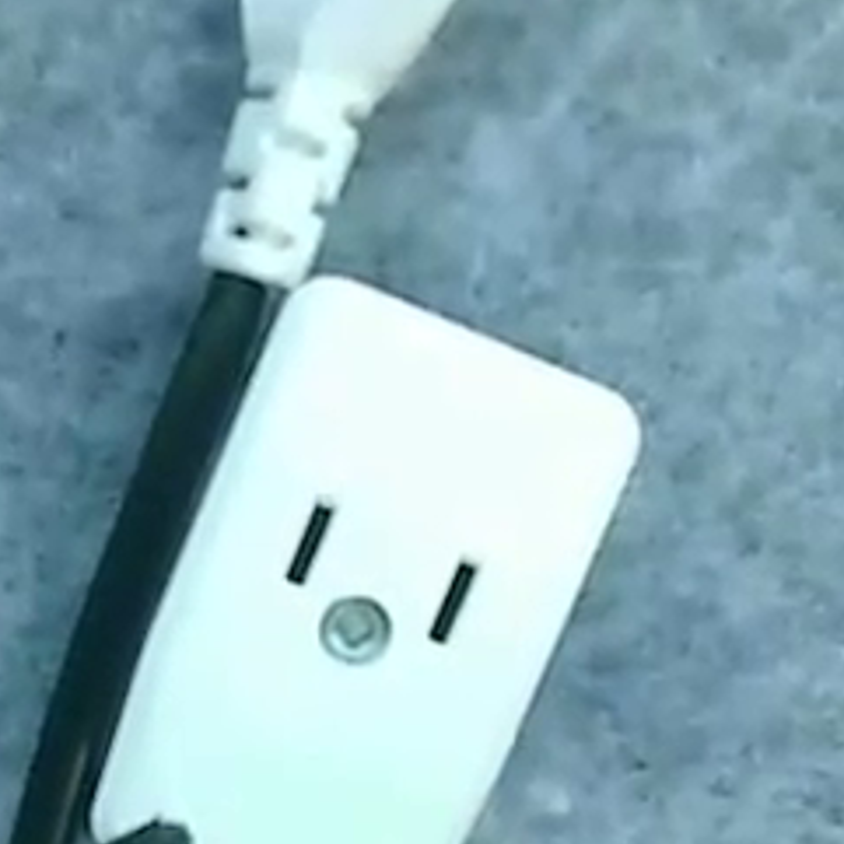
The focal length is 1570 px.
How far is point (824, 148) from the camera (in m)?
0.138
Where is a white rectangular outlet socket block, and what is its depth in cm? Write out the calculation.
Pixel: (418, 481)
Opposite edges: (168, 587), (517, 734)
Span in the image = sqrt((517 - 168)**2 + (734 - 587)**2) = 379 px
True span ~ 2.9 cm
Depth = focal length * true span / span in the image = 1570 * 2.9 / 379 = 12.0 cm
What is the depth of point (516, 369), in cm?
11.9
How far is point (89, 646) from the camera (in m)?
0.137
